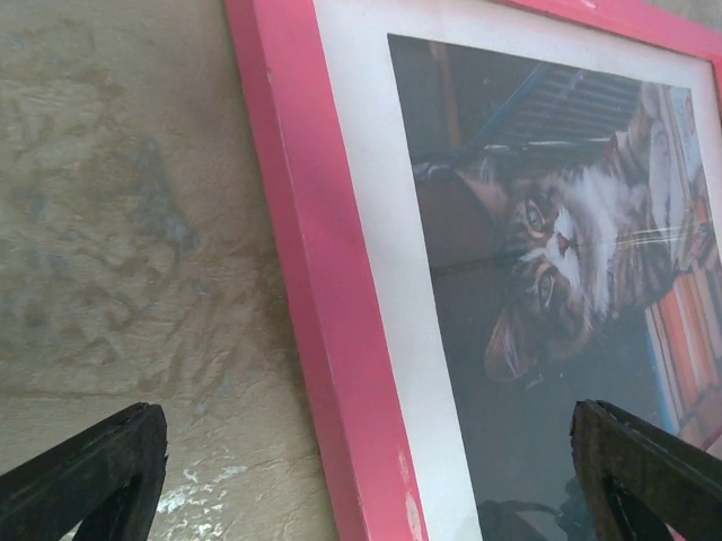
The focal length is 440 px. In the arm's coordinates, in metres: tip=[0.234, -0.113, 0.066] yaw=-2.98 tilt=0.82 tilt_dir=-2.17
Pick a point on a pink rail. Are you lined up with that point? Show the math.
Pink rail: at (328, 327)
Spot straight below the gripper: (265, 394)
Error right in the picture ≈ 0.013 m
Error up in the picture ≈ 0.021 m
Picture right, in the arm's axes = (cos(yaw), sin(yaw)) = (cos(-2.98), sin(-2.98)) = (-0.987, -0.161)
Picture up, in the arm's axes = (-sin(yaw), cos(yaw)) = (0.161, -0.987)
Move = error right × picture right + error up × picture up = 0.013 × (-0.987, -0.161) + 0.021 × (0.161, -0.987) = (-0.009, -0.023) m
Target = tip + move = (0.234, -0.113) + (-0.009, -0.023) = (0.225, -0.136) m
Length of the move = √((-0.009)² + (-0.023)²) = 0.025 m
Lined up (within 0.02 m)? 0.025 ≥ 0.02, so no
